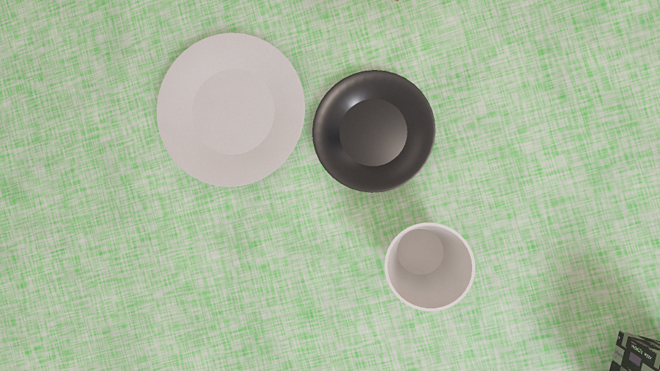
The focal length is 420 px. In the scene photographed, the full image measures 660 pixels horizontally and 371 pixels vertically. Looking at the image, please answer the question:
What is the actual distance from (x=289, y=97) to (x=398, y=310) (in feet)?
1.004

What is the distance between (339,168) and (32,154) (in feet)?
1.456

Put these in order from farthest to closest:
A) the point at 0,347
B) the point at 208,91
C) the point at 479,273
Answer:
the point at 0,347 → the point at 208,91 → the point at 479,273

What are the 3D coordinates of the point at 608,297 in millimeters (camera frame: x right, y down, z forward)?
(336, 134, 500)

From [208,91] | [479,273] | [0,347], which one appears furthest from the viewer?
[0,347]

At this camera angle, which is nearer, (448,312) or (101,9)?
(448,312)

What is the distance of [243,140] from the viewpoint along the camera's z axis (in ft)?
1.808

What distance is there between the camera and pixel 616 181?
0.499 meters

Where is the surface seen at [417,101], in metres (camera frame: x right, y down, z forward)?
(0.108, -0.104, 0.515)

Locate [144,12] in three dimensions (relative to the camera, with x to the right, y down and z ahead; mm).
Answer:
(-257, -238, 573)

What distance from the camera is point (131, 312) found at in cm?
57.4

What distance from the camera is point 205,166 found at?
0.548 m

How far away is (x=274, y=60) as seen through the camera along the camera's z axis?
1.758ft

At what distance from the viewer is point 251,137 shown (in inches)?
21.65

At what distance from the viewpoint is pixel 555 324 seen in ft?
1.664

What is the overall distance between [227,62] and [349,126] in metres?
0.184

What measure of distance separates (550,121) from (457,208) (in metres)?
0.155

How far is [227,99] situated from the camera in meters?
0.554

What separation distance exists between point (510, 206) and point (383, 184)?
15.9 cm

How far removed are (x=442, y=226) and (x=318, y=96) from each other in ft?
0.779

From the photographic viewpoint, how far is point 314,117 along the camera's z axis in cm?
52.8

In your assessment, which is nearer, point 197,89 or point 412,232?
point 412,232

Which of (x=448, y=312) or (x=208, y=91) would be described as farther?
(x=208, y=91)
